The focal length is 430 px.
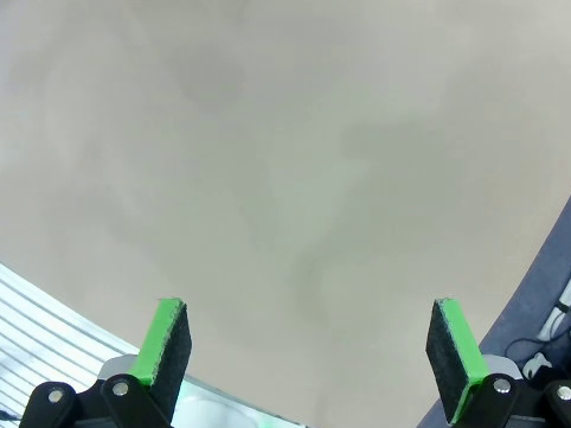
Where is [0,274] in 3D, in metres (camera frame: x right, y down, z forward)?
(-0.384, 0.082, 0.485)

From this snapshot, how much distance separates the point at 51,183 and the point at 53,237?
0.051 m

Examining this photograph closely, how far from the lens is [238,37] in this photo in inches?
12.99

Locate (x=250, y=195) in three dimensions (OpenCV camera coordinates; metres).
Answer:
(-0.029, -0.016, 0.355)

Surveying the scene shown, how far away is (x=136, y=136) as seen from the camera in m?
0.345

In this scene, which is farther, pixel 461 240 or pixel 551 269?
pixel 551 269

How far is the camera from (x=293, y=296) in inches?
14.68

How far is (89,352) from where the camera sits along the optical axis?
52.0 cm

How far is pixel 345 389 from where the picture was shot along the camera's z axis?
1.288ft

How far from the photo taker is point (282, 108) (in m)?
0.342

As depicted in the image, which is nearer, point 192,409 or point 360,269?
point 360,269

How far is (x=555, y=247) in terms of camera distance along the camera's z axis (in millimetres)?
1160

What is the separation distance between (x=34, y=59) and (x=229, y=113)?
0.194m

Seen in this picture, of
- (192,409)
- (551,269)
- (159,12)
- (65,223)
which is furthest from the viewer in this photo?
(551,269)

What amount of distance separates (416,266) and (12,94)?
16.03 inches

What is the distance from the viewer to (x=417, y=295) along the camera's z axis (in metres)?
0.375

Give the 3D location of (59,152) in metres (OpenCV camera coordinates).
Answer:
(-0.203, -0.054, 0.347)

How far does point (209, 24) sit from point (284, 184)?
0.487ft

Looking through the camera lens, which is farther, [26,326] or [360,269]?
[26,326]

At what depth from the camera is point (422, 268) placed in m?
0.370

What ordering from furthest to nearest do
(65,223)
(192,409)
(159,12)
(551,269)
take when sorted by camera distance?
(551,269)
(192,409)
(65,223)
(159,12)

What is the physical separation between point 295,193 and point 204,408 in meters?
0.318

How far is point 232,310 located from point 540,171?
31.4 centimetres
